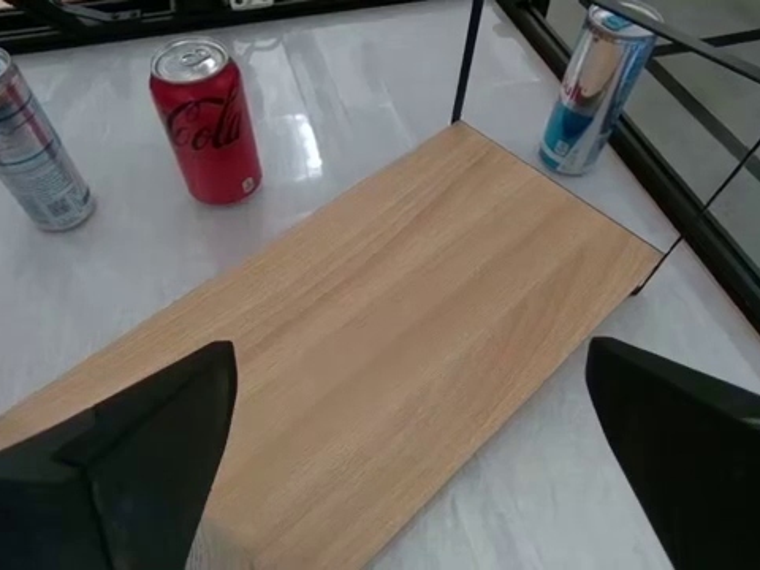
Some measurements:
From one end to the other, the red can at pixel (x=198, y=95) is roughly 12.9 cm.
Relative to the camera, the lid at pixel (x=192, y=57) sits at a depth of 36.0 cm.
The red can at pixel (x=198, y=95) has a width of 6.1 cm.
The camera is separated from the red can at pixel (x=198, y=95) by 35.4 cm.
